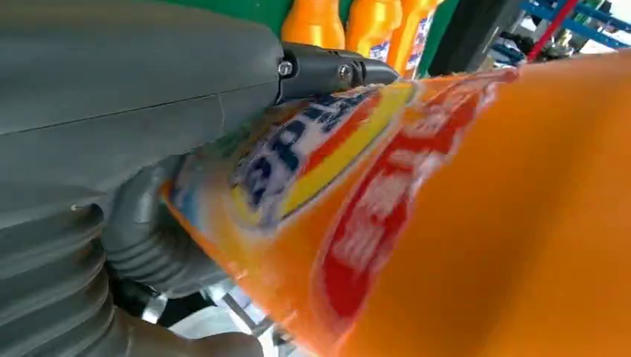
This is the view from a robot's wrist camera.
More than 60 inches between the camera and the surface at <471, 64>?
No.
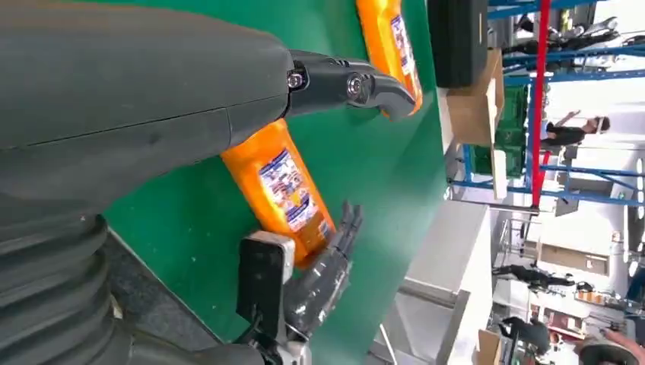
More than 17 inches between the camera and the surface at <265, 271>?
No.
